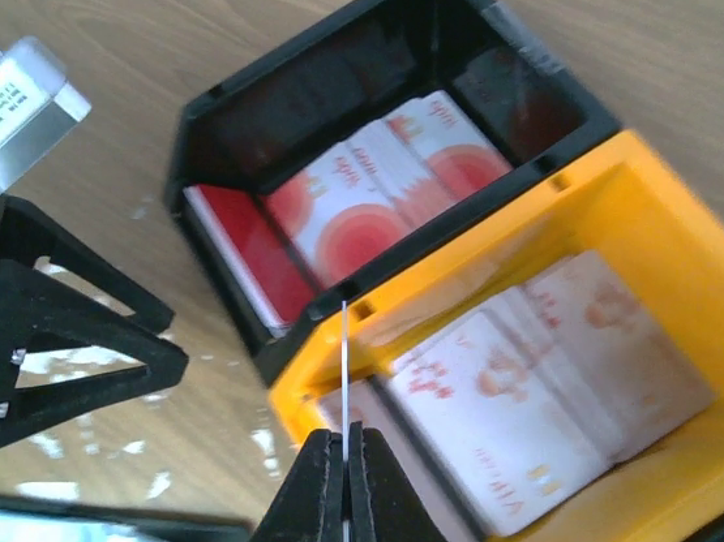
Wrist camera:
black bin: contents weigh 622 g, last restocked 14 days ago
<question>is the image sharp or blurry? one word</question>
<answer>blurry</answer>
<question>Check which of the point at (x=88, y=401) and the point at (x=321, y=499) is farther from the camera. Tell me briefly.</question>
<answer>I think the point at (x=88, y=401).</answer>
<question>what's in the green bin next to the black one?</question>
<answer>it's yellow-orange, not green; holds pale printed packs</answer>
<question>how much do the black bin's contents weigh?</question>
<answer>The black bin's contents weigh 622 g.</answer>
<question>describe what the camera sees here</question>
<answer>Two open bins, one black and one yellow-orange, sit side by side on a wood-look surface with printed packs inside, and black gripper parts show at the left and bottom edges.</answer>
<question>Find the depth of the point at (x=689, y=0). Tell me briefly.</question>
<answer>It's about 30.1 centimetres away.</answer>
